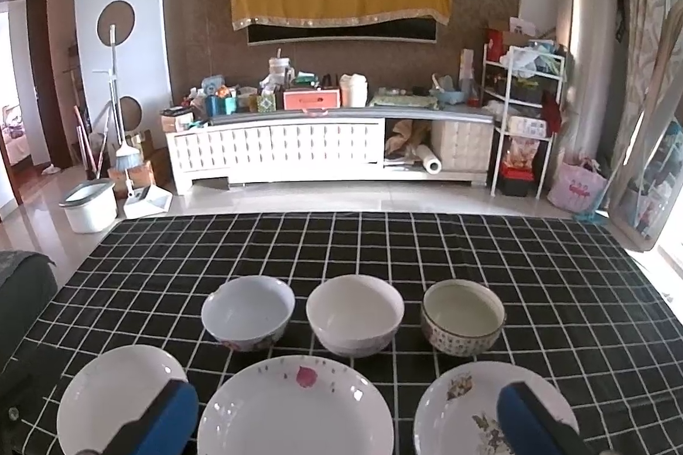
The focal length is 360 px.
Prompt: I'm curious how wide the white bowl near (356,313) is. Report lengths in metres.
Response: 0.114 m.

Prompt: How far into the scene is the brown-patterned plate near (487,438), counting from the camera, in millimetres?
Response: 327 mm.

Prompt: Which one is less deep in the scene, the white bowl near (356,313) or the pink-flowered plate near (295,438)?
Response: The pink-flowered plate.

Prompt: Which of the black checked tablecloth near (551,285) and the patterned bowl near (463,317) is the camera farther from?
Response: The black checked tablecloth.

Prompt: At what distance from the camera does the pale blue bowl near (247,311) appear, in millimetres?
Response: 458 mm.

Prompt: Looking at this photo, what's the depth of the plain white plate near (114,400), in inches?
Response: 13.8 in.

